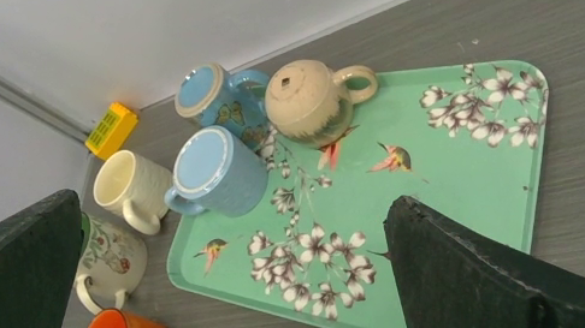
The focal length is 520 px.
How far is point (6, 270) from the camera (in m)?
0.10
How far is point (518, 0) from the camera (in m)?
0.58
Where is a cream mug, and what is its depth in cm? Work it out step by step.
Position in the image: (134, 179)
Edge pixels: (98, 173), (168, 208)
Apparent size = √((168 - 98)² + (208 - 173)²) = 78 px
Physical size ≈ 12.3 cm
Depth = focal length × physical size / apparent size = 520 × 12.3 / 78 = 82.0 cm
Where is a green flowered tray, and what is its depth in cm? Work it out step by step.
Position in the image: (442, 141)
Edge pixels: (259, 310), (541, 75)
Apparent size = √((541 - 259)² + (310 - 75)²) = 367 px
Physical size ≈ 39.3 cm
Depth = focal length × physical size / apparent size = 520 × 39.3 / 367 = 55.7 cm
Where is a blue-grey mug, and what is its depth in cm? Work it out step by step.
Position in the image: (218, 179)
Edge pixels: (175, 161), (264, 188)
Apparent size = √((264 - 175)² + (188 - 161)²) = 93 px
Physical size ≈ 12.2 cm
Depth = focal length × physical size / apparent size = 520 × 12.2 / 93 = 68.2 cm
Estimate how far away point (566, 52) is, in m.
0.52
